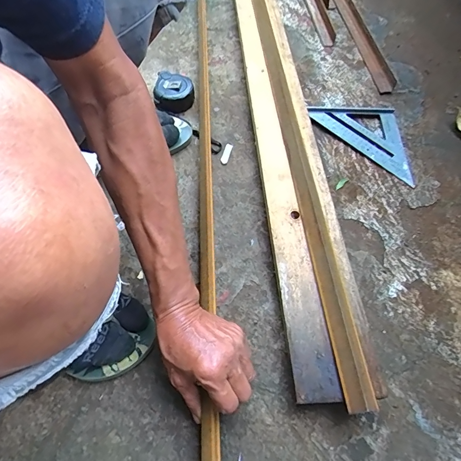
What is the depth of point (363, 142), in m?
0.600
